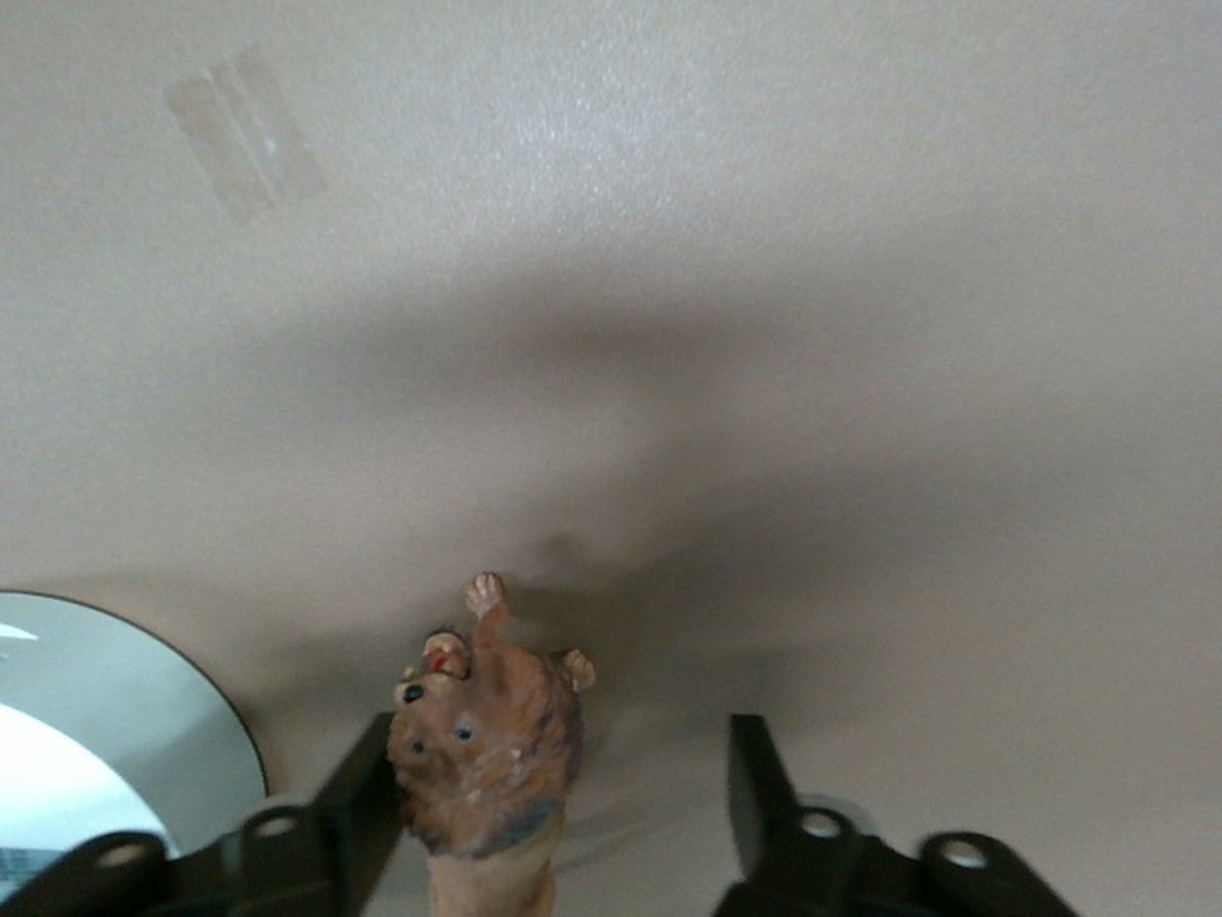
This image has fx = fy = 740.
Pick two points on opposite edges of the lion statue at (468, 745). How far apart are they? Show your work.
Physical size: about 3.6 cm
Opposite edges: (390, 733), (581, 763)
Size in pixels = sqrt((581 - 390)^2 + (763 - 733)^2) = 193 px
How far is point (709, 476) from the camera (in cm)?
17.8
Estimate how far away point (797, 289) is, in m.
0.166
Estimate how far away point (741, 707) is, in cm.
19.7
